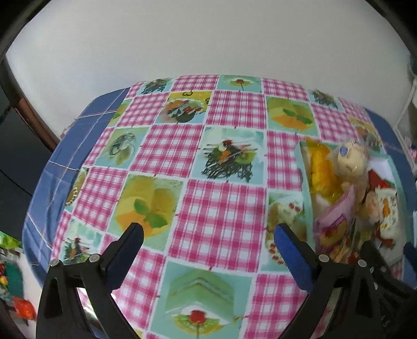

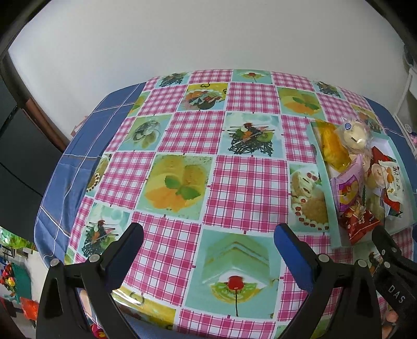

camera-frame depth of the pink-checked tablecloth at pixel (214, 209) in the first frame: 23 centimetres
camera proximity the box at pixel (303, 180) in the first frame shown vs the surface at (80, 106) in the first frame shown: The box at pixel (303, 180) in the first frame shown
